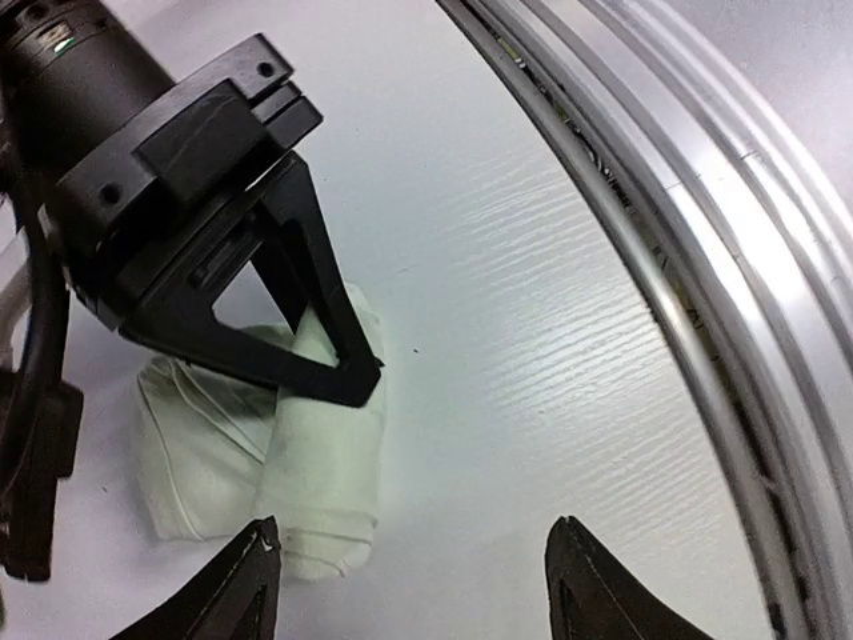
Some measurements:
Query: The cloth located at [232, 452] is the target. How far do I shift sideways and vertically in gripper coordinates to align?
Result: Left by 66 mm; down by 24 mm
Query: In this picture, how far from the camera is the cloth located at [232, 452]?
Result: About 153 mm
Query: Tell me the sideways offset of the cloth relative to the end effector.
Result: Left by 66 mm
